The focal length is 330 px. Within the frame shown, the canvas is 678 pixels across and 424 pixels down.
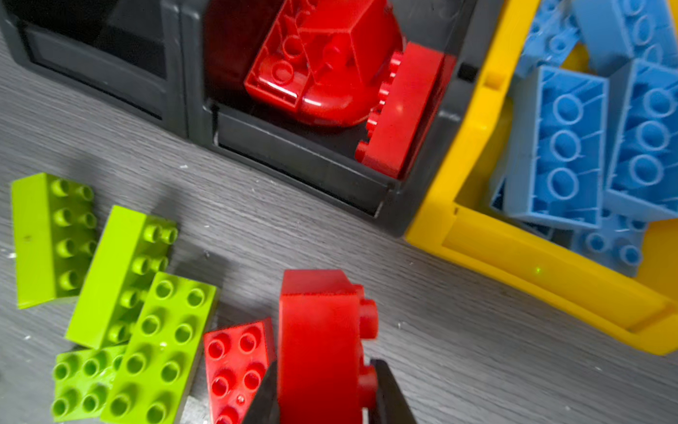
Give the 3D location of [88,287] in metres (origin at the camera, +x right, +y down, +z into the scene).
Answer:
(-0.124, 0.035, 0.161)

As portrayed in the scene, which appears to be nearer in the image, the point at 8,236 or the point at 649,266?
the point at 649,266

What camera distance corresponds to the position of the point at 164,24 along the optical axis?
0.438ft

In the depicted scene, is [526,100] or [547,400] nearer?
[526,100]

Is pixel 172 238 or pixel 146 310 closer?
pixel 146 310

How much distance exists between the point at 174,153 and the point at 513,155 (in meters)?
0.193

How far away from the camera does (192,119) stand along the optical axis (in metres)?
0.159

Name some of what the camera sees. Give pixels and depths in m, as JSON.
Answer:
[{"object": "blue bricks", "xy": [559, 148], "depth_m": 0.150}, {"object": "yellow bin", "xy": [539, 279], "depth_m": 0.151}, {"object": "empty black bin", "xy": [84, 61], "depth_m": 0.167}, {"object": "red brick", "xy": [316, 319], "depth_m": 0.078}, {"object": "green bricks", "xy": [119, 273], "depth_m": 0.162}, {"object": "bench", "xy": [463, 375], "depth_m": 0.181}]

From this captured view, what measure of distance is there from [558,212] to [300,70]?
0.475ft

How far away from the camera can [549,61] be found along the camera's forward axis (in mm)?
175

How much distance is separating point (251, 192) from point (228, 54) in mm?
75

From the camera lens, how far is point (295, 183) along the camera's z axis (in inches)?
6.41

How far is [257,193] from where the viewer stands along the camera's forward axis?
0.646 feet

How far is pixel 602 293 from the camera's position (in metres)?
0.145

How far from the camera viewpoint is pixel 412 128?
159 mm

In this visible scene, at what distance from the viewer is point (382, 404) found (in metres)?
0.079

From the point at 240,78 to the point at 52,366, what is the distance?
187mm

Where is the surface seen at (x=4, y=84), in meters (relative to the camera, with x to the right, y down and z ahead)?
(-0.232, -0.083, 0.213)
